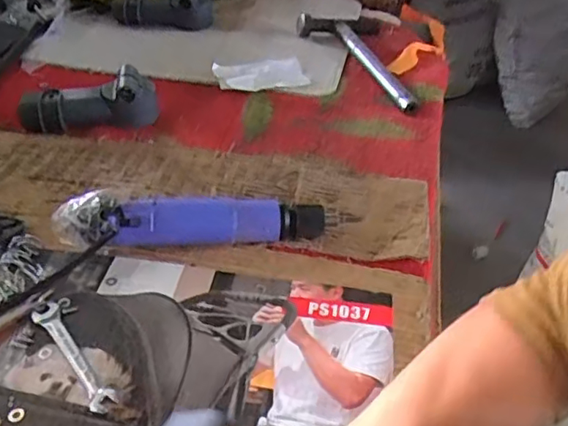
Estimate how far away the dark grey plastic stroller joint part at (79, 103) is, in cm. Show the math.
Edge pixels: (21, 125), (155, 86)
True span across the view ≈ 17.1 cm
Apparent span = √((155 − 21)² + (125 − 86)²) = 140 px
Focal length ≈ 580 px
Distance = focal length × true span / apparent span = 580 × 17.1 / 140 = 70.8 cm
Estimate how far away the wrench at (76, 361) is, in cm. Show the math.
Edge pixels: (38, 305), (108, 411)
True span across the view ≈ 9.6 cm
Apparent span = √((108 − 38)² + (411 − 305)²) = 127 px
Distance = focal length × true span / apparent span = 580 × 9.6 / 127 = 43.8 cm
